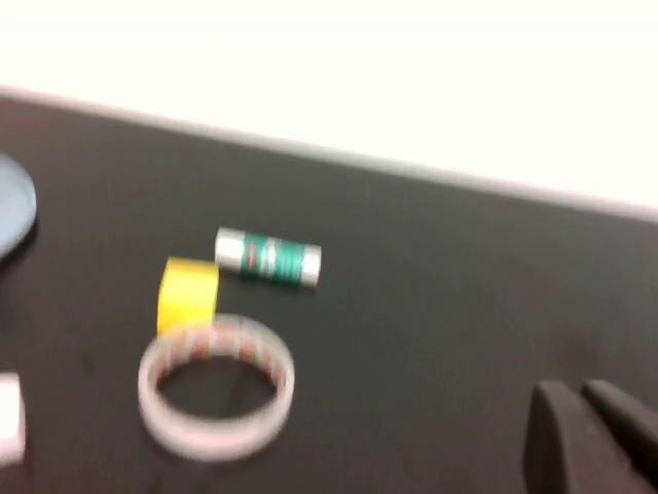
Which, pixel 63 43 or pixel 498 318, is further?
pixel 63 43

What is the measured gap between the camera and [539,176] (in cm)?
70.0

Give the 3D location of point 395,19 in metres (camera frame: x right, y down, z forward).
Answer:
(0.073, -0.232, 0.614)

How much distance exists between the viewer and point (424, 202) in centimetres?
63.7

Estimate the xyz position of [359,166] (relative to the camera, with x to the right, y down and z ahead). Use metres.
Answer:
(0.041, -0.096, 0.671)

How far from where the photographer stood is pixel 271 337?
444mm

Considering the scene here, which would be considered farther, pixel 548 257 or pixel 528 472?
pixel 548 257

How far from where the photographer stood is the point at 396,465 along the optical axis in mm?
379

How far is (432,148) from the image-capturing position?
2.256 ft

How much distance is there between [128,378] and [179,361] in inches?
1.31

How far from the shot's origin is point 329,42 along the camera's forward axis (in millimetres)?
631

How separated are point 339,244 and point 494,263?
0.144 metres

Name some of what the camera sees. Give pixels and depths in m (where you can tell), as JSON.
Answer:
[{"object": "yellow cube", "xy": [187, 293], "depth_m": 0.413}, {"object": "glue stick", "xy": [268, 256], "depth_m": 0.492}, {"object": "clear tape ring", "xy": [217, 384]}]

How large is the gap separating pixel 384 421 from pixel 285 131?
0.385 metres

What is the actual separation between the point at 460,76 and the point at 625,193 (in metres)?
0.240

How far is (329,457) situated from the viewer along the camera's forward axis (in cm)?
37.5

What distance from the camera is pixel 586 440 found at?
0.298 ft

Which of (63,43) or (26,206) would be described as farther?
(63,43)
